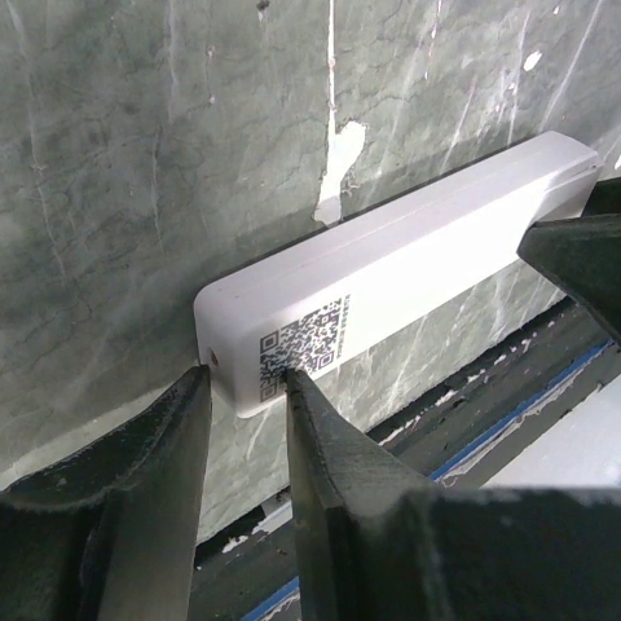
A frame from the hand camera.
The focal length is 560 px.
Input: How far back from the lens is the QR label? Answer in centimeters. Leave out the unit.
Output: 14.4
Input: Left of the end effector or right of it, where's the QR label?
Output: right
